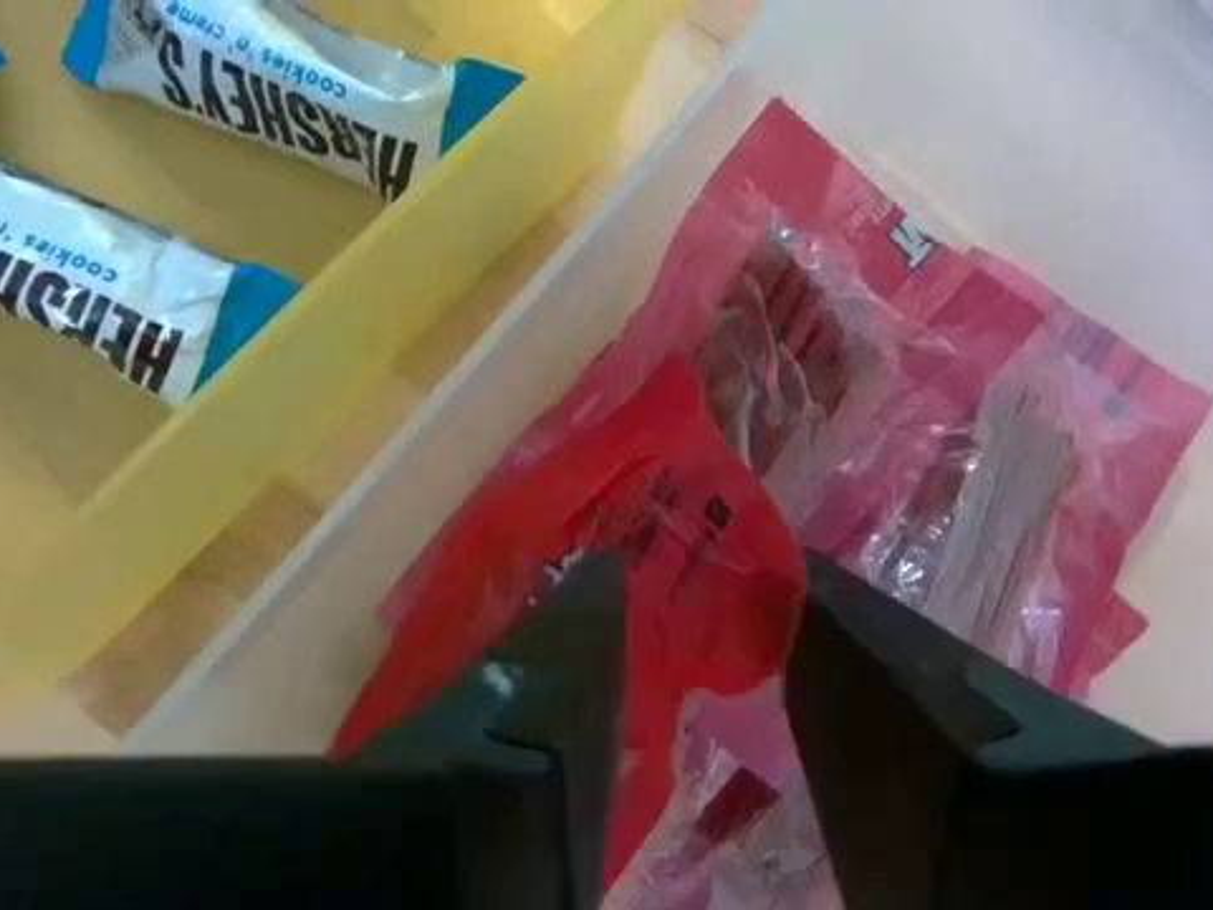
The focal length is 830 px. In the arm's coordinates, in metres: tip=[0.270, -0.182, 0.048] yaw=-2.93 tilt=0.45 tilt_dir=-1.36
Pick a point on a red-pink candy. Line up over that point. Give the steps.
Red-pink candy: pixel (683, 542)
Spot straight below the gripper: (717, 591)
Error right in the picture ≈ -0.005 m
Error up in the picture ≈ 0.006 m
Picture right, in the arm's axes = (cos(yaw), sin(yaw)) = (cos(-2.93), sin(-2.93)) = (-0.978, -0.210)
Picture up, in the arm's axes = (-sin(yaw), cos(yaw)) = (0.210, -0.978)
Move = error right × picture right + error up × picture up = -0.005 × (-0.978, -0.210) + 0.006 × (0.210, -0.978) = (0.006, -0.005) m
Goal = tip + move = (0.270, -0.182) + (0.006, -0.005) = (0.276, -0.187) m
Length of the move = √(0.006² + (-0.005)²) = 0.008 m
Lined up already (within 0.02 m)? 0.008 < 0.02, so yes
